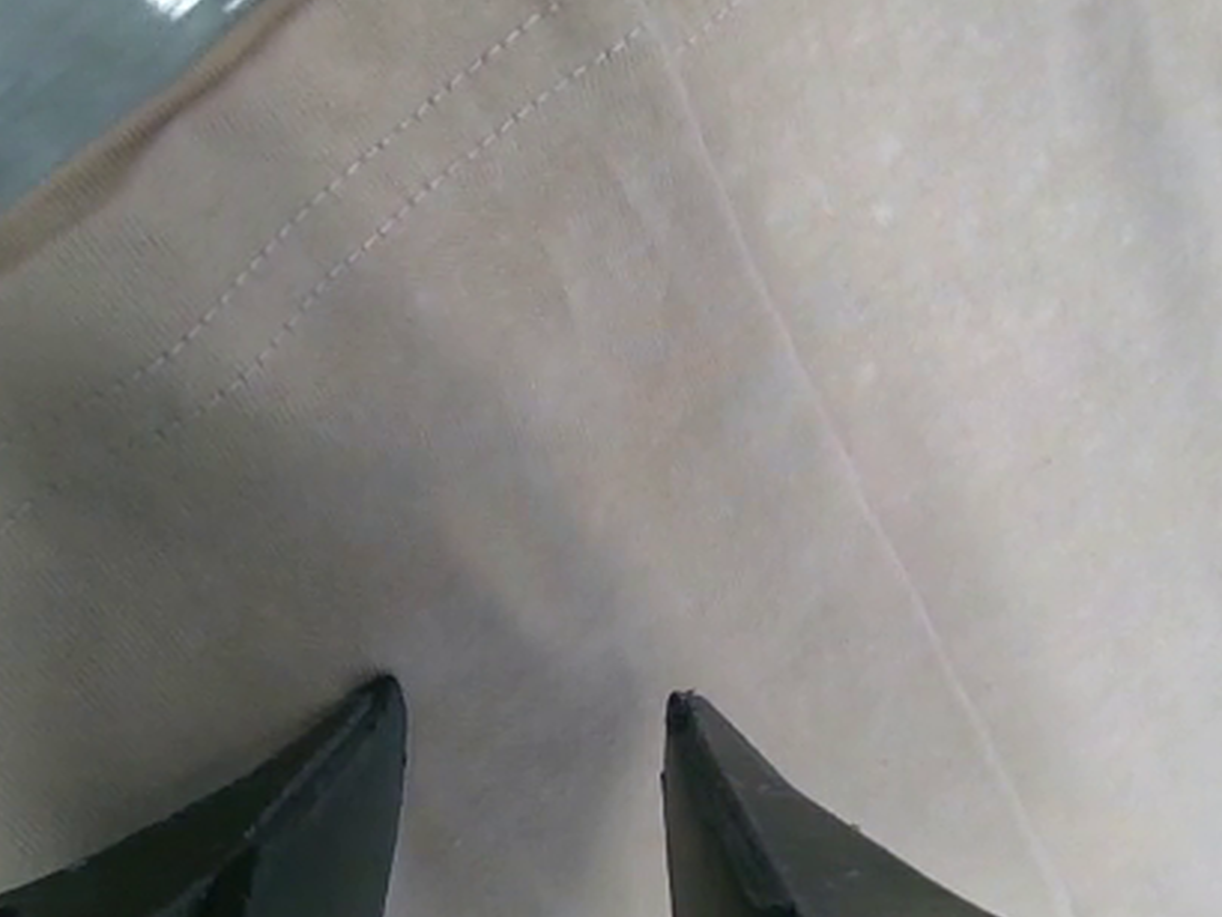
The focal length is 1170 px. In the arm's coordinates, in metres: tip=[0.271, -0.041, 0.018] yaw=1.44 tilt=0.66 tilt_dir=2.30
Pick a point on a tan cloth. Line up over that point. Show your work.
Tan cloth: pixel (918, 306)
Where the gripper would land: (496, 681)
Gap right in the picture ≈ 0.064 m
Gap up in the picture ≈ 0.046 m
Picture right, in the arm's axes = (cos(yaw), sin(yaw)) = (cos(1.44), sin(1.44)) = (0.130, 0.991)
Picture up, in the arm's axes = (-sin(yaw), cos(yaw)) = (-0.991, 0.130)
Move = gap right × picture right + gap up × picture up = 0.064 × (0.130, 0.991) + 0.046 × (-0.991, 0.130) = (-0.037, 0.069) m
Target = tip + move = (0.271, -0.041) + (-0.037, 0.069) = (0.234, 0.028) m
Length of the move = √((-0.037)² + 0.069²) = 0.078 m
Lined up before the move (within 0.02 m)? 0.078 ≥ 0.02, so no
